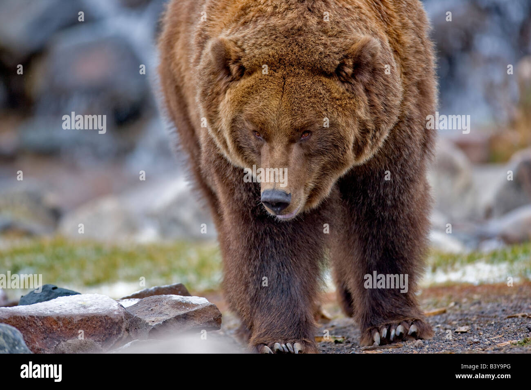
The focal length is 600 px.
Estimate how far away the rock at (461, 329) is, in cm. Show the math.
Endpoints: (454, 330), (470, 328)
Actual span ≈ 12.9 cm
Span in pixels = √((470 − 454)² + (330 − 328)²) = 16 px
Distance from the camera = focal length × actual span / span in pixels = 600 × 12.9 / 16 = 483.8 cm
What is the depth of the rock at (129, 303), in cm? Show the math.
Endpoints: (116, 301), (140, 299)
Actual span ≈ 19.3 cm
Span in pixels = √((140 − 116)² + (301 − 299)²) = 24 px
Distance from the camera = focal length × actual span / span in pixels = 600 × 19.3 / 24 = 482.5 cm
